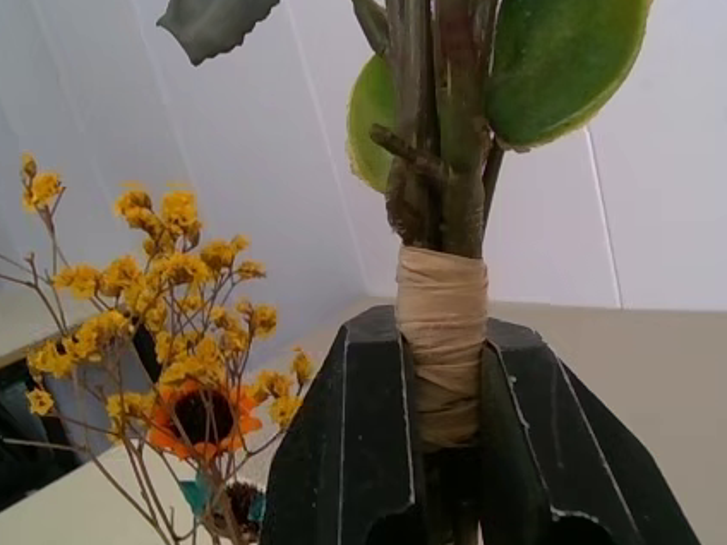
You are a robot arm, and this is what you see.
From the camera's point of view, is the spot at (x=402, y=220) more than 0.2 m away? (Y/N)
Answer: N
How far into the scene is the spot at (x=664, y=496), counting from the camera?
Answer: 0.063 m
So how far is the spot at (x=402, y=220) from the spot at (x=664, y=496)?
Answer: 0.042 m
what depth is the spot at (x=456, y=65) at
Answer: 0.086 m
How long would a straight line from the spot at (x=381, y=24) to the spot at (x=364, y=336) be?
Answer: 0.043 m
